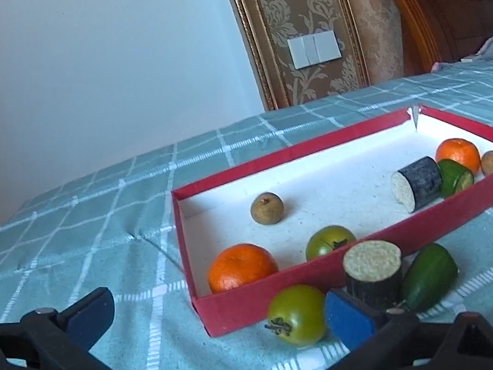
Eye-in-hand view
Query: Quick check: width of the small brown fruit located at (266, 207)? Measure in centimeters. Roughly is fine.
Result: 3 cm
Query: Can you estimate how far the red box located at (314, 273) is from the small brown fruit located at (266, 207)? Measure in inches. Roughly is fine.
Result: 4 in
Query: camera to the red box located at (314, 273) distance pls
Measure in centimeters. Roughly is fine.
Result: 19 cm
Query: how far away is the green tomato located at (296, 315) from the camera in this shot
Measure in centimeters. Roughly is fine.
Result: 17 cm
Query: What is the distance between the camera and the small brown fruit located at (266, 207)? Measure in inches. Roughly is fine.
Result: 11 in
